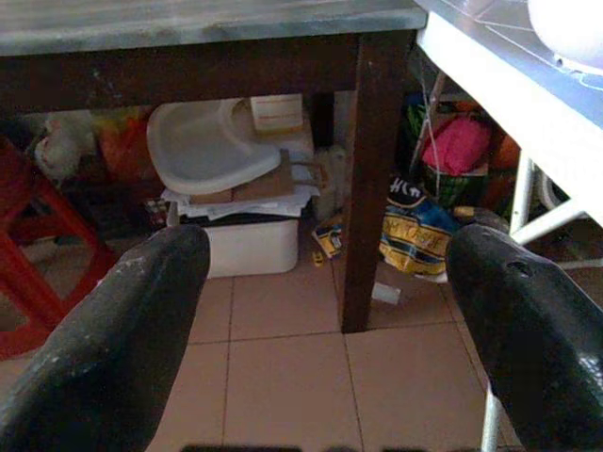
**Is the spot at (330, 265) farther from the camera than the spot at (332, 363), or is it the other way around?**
The spot at (330, 265).

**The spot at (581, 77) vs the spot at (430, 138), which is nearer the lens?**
The spot at (581, 77).

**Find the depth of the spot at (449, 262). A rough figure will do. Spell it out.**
One hundred one millimetres.

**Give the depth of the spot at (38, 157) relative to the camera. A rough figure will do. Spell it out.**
Nine hundred twenty-seven millimetres.

